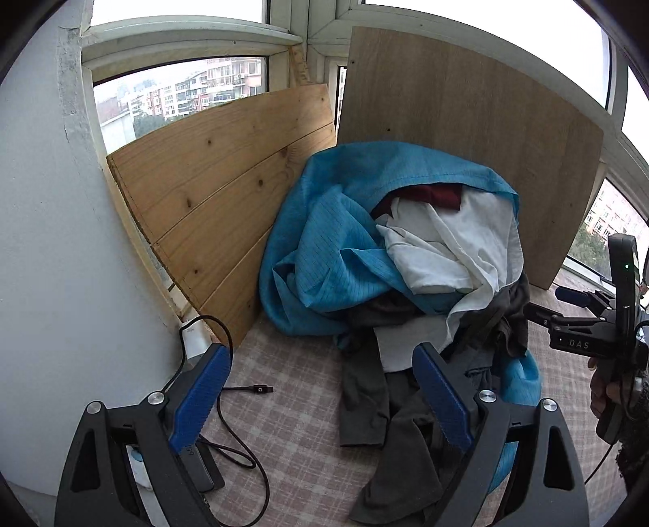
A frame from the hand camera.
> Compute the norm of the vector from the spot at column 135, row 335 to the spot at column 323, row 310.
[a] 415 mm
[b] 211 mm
b
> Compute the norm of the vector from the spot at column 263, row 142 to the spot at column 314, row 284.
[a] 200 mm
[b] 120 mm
a
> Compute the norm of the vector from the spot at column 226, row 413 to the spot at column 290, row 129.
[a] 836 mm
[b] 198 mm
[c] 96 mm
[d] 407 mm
d
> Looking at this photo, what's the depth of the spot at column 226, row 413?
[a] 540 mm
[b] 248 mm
b
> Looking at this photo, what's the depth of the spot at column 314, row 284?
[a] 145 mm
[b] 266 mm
b
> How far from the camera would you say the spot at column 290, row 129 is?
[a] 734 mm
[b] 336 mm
b
